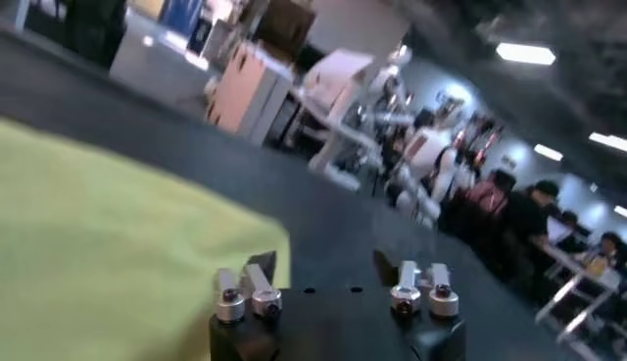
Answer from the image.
Of the two, the point at (23, 35) and the point at (428, 193), which is closest to the camera? Reply in plain English.

The point at (23, 35), I think.

How far off is the point at (602, 89) from whoever took this picture? Reply in plain English.

Approximately 5.29 m.

How far would I have to move to get from the point at (555, 81) to the point at (131, 69) in a straight line? Reply in plain English.

It's about 6.54 m.

